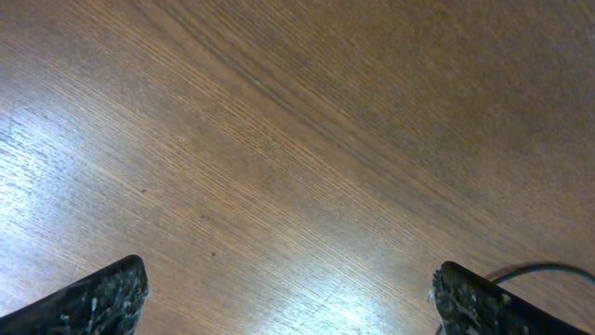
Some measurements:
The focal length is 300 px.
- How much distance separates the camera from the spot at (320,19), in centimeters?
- 18.6 centimeters
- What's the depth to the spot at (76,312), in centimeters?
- 6.4 centimeters
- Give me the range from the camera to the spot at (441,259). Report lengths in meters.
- 0.237 meters
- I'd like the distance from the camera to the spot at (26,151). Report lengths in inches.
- 7.8 inches
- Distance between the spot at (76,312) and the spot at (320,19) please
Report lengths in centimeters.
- 18.4 centimeters
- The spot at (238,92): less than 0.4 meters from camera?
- yes
